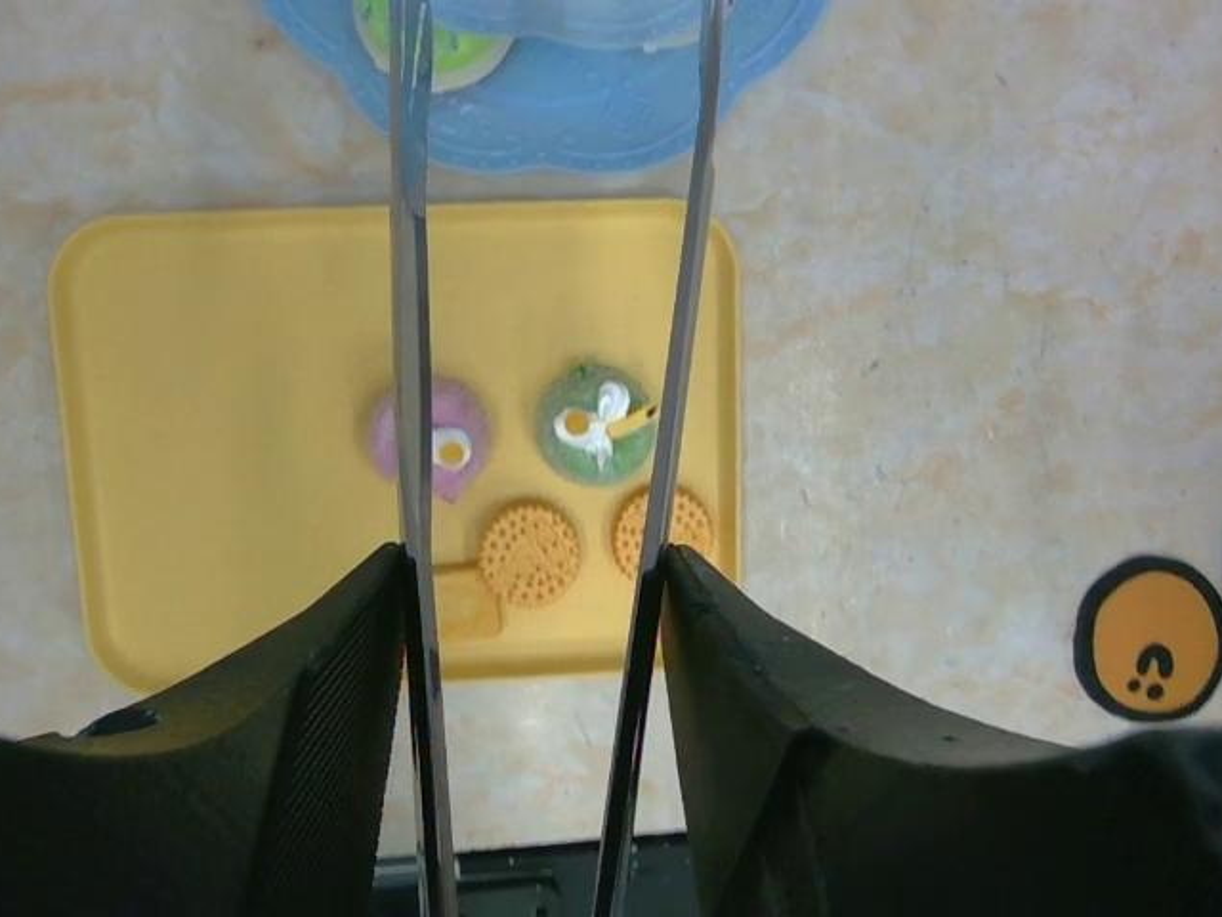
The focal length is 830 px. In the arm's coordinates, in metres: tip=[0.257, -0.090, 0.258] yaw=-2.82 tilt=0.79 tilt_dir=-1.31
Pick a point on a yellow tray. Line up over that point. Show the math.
Yellow tray: pixel (220, 310)
Where the gripper would land: (503, 458)
Offset right in the picture ≈ -0.128 m
Offset up in the picture ≈ 0.067 m
Picture right, in the arm's axes = (cos(yaw), sin(yaw)) = (cos(-2.82), sin(-2.82)) = (-0.949, -0.316)
Picture up, in the arm's axes = (-sin(yaw), cos(yaw)) = (0.316, -0.949)
Move = offset right × picture right + offset up × picture up = -0.128 × (-0.949, -0.316) + 0.067 × (0.316, -0.949) = (0.143, -0.023) m
New position = tip + move = (0.257, -0.090) + (0.143, -0.023) = (0.400, -0.113) m
Length of the move = √(0.143² + (-0.023)²) = 0.145 m
Already lined up (within 0.02 m)? 0.145 ≥ 0.02, so no
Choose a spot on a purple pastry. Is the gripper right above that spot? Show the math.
Purple pastry: pixel (463, 434)
Where the gripper would land: (503, 458)
Offset right in the picture ≈ -0.018 m
Offset up in the picture ≈ 0.013 m
Picture right, in the arm's axes = (cos(yaw), sin(yaw)) = (cos(-2.82), sin(-2.82)) = (-0.949, -0.316)
Picture up, in the arm's axes = (-sin(yaw), cos(yaw)) = (0.316, -0.949)
Move = offset right × picture right + offset up × picture up = -0.018 × (-0.949, -0.316) + 0.013 × (0.316, -0.949) = (0.021, -0.007) m
New position = tip + move = (0.257, -0.090) + (0.021, -0.007) = (0.278, -0.097) m
Length of the move = √(0.021² + (-0.007)²) = 0.022 m
Lined up (within 0.02 m)? 0.022 ≥ 0.02, so no
